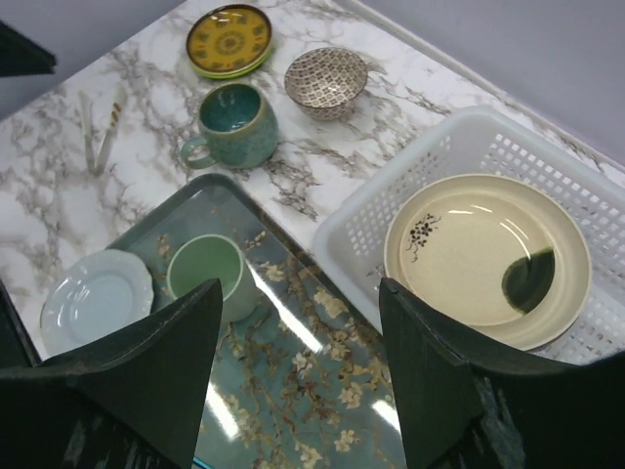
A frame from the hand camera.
**Question:** Which image half, left or right, should the arm drop a lid in so it shares a side with the pale green cup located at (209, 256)? Return JSON.
**Answer:** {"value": "left"}

**Question:** To back off from the pale green cup, should the gripper head left or right in the camera's view? Return JSON.
**Answer:** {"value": "right"}

